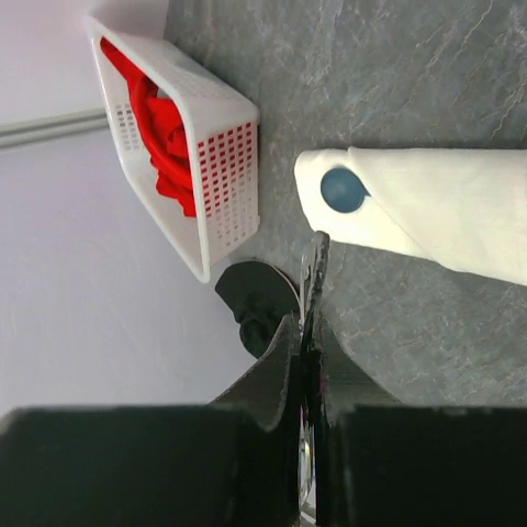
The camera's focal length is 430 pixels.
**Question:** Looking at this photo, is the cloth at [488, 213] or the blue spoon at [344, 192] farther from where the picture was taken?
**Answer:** blue spoon

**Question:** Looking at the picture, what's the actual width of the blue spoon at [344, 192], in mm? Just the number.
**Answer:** 43

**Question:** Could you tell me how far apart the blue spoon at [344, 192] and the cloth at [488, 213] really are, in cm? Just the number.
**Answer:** 14.1

